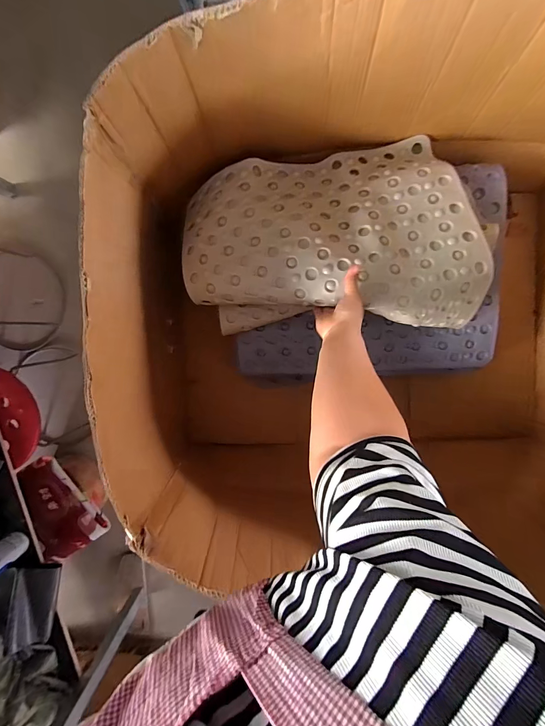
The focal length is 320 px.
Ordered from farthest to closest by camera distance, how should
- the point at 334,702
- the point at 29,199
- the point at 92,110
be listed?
the point at 29,199
the point at 92,110
the point at 334,702

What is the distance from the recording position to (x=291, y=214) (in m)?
0.615

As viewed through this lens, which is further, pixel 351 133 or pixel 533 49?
pixel 351 133

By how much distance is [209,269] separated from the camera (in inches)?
24.94

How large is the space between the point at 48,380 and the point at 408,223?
4.232 feet

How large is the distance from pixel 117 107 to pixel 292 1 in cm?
27.3

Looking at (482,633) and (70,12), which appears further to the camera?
(70,12)

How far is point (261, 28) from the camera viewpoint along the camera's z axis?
1.426 ft

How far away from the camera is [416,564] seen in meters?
0.210

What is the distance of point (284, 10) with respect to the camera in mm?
416

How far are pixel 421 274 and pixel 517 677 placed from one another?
54.6cm

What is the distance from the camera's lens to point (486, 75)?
0.524m

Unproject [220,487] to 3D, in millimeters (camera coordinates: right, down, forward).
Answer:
(-126, 295, 768)

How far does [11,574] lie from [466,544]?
44.33 inches

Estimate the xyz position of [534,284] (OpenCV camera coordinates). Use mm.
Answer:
(674, -205, 843)

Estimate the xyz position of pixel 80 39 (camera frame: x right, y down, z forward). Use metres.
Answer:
(-0.869, -1.467, 1.398)

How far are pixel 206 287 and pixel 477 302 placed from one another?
52.8cm

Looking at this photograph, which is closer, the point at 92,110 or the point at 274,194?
the point at 92,110

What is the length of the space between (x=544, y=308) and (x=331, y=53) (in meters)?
0.774

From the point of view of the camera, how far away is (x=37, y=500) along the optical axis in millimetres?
951

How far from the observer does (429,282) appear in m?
0.572

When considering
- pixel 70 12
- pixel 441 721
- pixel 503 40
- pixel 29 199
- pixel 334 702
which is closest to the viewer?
pixel 441 721

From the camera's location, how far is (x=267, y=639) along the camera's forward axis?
0.742 ft
